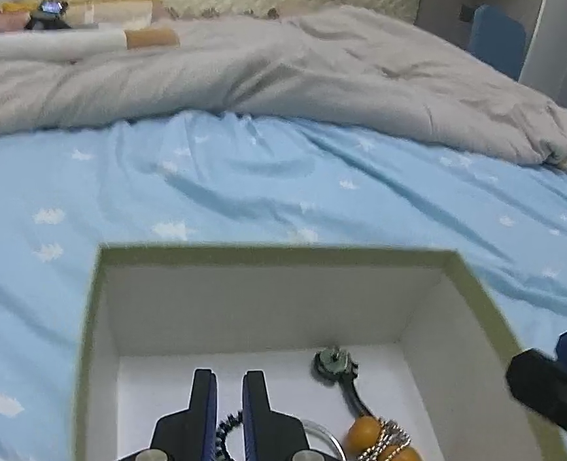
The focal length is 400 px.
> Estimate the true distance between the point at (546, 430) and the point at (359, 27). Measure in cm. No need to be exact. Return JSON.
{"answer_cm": 119}
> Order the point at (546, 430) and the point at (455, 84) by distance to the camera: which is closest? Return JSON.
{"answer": "point at (546, 430)"}
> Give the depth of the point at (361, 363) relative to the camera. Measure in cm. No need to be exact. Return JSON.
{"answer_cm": 31}
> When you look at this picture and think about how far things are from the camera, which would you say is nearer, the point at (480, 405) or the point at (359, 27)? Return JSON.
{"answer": "point at (480, 405)"}
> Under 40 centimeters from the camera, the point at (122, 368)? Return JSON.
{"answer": true}
